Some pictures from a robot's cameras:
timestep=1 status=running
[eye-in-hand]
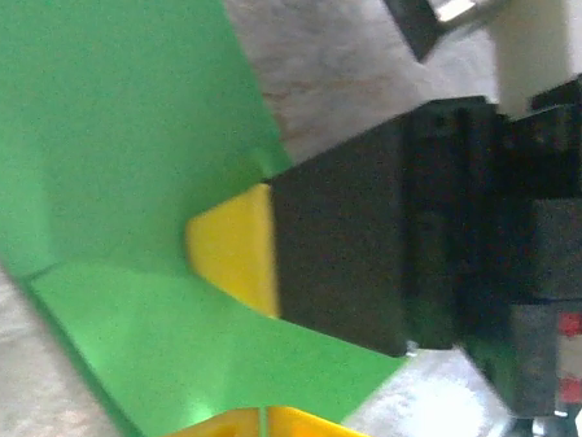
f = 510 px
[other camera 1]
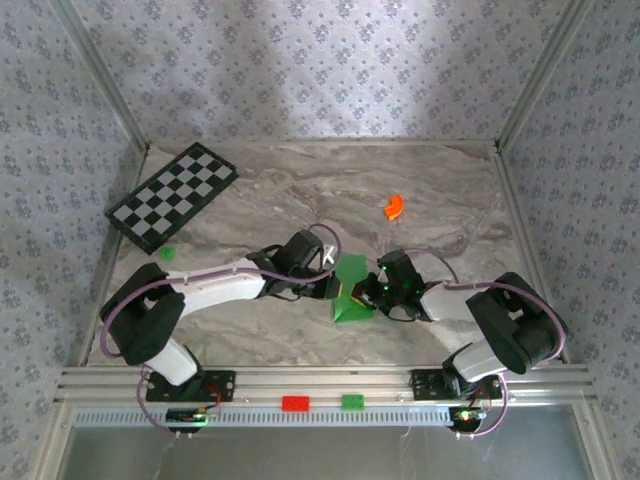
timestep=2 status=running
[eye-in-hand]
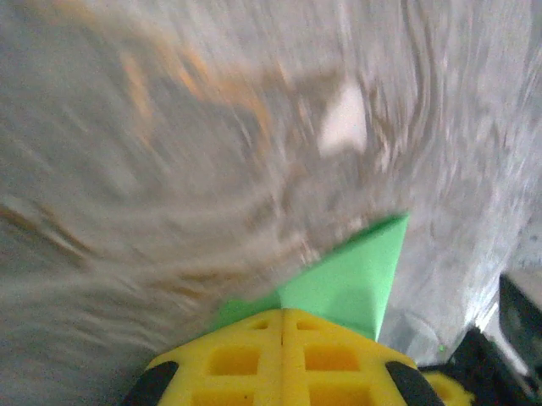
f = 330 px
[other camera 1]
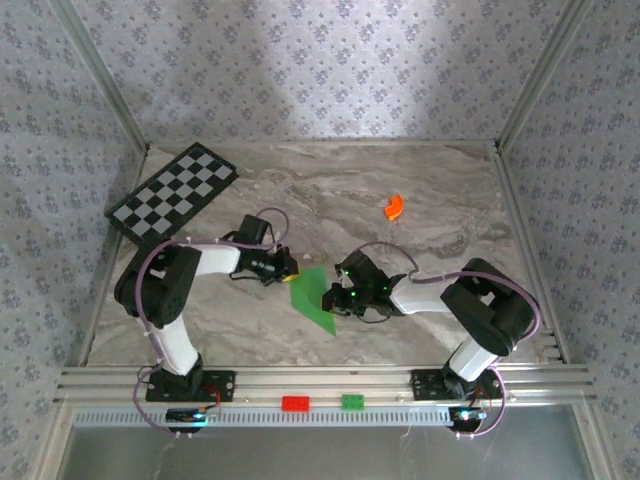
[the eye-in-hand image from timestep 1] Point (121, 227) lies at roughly 14.4 centimetres from the camera.
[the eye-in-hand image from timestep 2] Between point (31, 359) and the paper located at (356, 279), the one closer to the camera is point (31, 359).
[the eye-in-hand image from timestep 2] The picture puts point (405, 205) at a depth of 13.3 centimetres.
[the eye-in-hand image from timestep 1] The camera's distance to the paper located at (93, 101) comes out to 13.9 centimetres.
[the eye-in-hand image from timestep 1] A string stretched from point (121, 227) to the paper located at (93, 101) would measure 3.6 centimetres.
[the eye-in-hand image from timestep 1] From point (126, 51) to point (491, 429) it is 25.8 centimetres.
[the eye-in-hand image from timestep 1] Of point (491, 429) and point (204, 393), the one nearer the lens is point (204, 393).
